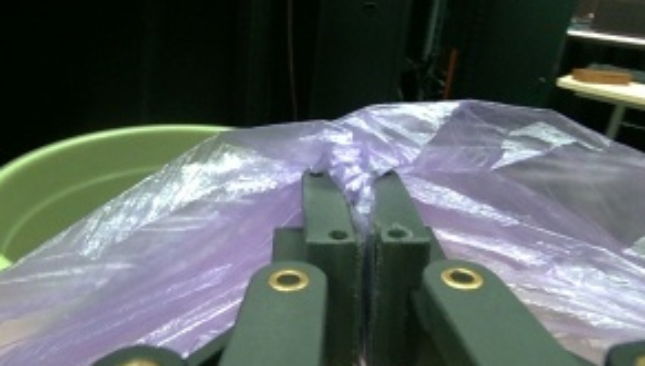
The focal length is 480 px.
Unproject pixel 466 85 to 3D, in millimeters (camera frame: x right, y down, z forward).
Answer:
(604, -411, 2031)

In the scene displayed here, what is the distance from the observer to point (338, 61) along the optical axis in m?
1.711

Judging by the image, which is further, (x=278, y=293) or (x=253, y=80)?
(x=253, y=80)

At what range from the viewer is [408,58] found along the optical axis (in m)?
2.097

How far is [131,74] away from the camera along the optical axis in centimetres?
153.3

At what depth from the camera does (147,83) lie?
157.7 centimetres

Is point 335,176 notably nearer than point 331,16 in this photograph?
Yes

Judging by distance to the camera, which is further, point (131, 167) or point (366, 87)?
point (366, 87)

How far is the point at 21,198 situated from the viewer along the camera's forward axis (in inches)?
10.50

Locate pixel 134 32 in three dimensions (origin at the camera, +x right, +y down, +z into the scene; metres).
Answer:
(-0.598, -0.478, 1.484)

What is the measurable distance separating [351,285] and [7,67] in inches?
59.11

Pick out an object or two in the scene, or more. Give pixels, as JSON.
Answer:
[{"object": "pinched bag", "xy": [521, 185]}]

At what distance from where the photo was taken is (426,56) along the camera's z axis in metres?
2.115

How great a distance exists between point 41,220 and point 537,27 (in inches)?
68.12

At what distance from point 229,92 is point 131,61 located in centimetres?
37.0

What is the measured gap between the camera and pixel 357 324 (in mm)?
83

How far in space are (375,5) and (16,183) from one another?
4.939ft

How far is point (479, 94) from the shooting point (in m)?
1.956
